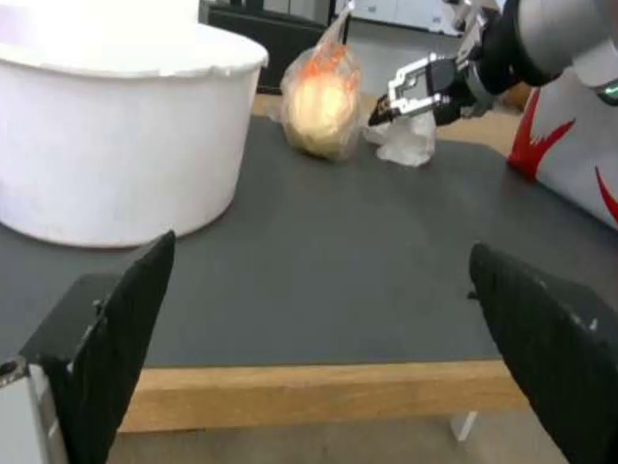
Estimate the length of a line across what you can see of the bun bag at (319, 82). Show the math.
Real size ≈ 8.2 cm
Edges: (282, 81), (360, 84)
Apparent size = √((360 − 282)² + (84 − 81)²) = 78 px
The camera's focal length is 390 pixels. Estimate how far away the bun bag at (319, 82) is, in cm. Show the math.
Depth = focal length × real size ÷ apparent size = 390 × 8.2 ÷ 78 = 41.0 cm
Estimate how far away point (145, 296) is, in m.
0.109
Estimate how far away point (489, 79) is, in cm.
35.9
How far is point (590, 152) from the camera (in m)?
0.407
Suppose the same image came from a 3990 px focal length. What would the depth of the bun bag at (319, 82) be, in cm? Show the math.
Depth = focal length × real size ÷ apparent size = 3990 × 8.2 ÷ 78 = 419.5 cm
